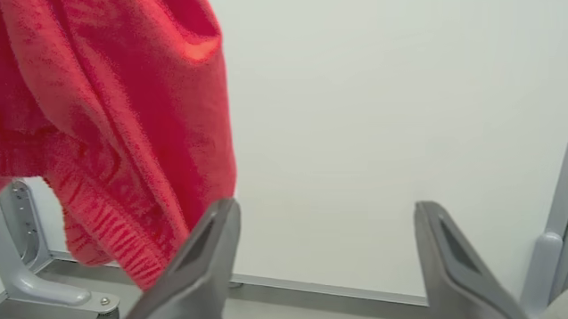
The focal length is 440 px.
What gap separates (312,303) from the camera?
34.17 inches

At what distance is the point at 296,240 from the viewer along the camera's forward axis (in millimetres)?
789

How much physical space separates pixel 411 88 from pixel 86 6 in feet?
1.828

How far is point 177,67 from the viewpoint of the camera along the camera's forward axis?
0.537 ft

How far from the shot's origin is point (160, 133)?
0.580ft

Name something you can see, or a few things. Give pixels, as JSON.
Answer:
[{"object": "hanging shirt", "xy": [9, 36]}]

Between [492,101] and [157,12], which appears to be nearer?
[157,12]

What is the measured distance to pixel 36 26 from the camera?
15.0 centimetres

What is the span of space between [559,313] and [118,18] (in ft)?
1.578

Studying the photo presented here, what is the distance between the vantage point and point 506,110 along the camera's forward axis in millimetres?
623

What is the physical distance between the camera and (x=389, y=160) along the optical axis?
69.3 centimetres

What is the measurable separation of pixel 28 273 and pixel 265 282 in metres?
0.434

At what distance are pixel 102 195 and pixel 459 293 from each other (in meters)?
0.152

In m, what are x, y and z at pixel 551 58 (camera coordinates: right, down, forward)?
(0.370, -0.140, 0.586)

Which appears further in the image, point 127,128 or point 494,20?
point 494,20

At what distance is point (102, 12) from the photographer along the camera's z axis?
0.156m

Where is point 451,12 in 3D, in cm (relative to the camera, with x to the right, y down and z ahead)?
(23.2, -20.2, 59.7)

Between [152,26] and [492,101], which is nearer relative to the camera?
[152,26]
